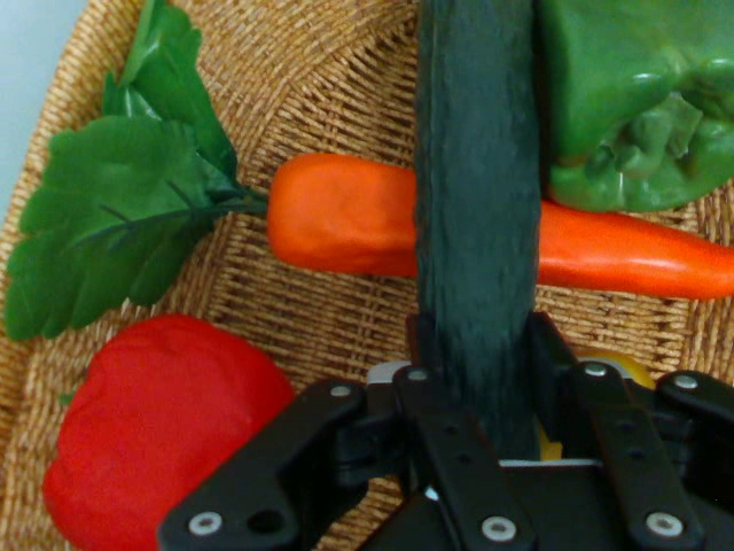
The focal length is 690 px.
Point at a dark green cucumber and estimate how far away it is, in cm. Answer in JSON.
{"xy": [476, 230], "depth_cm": 19.0}
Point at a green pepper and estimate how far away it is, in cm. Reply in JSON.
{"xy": [625, 96], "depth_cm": 20.3}
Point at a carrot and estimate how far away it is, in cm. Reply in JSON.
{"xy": [345, 219], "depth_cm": 24.5}
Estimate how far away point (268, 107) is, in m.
0.277
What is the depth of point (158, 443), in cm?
19.8
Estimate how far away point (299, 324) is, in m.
0.267
